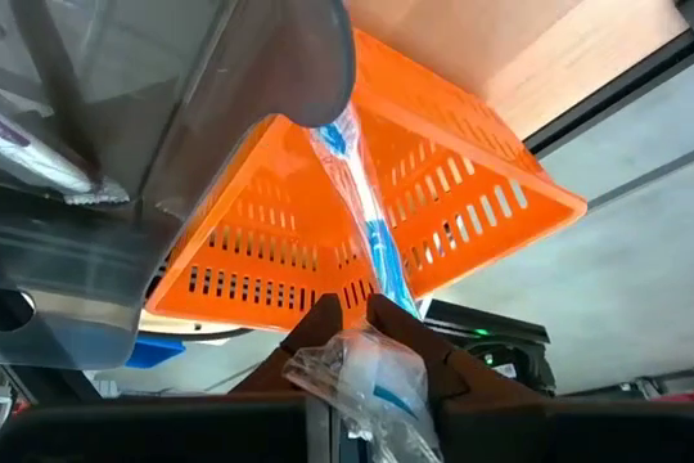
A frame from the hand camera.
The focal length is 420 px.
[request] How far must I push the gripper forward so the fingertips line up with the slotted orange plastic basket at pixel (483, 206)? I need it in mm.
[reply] 68
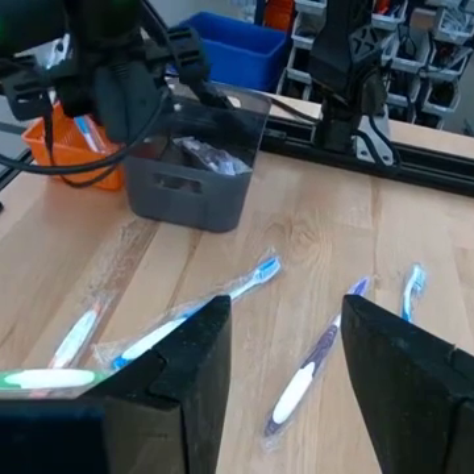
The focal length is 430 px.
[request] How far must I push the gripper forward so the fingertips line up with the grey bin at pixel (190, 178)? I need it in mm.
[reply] 311
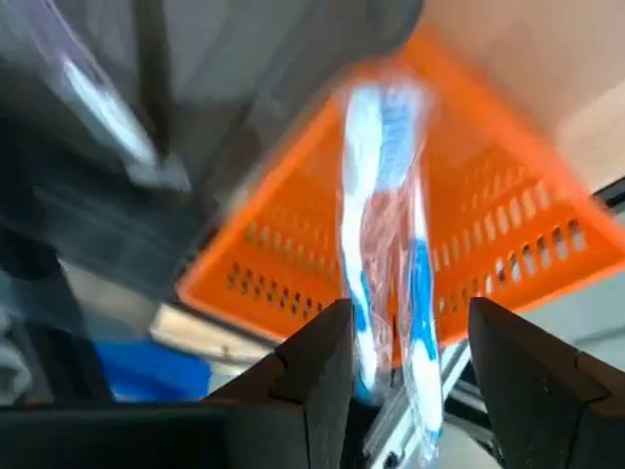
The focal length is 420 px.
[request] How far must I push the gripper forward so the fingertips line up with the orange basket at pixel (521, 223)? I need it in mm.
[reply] 76
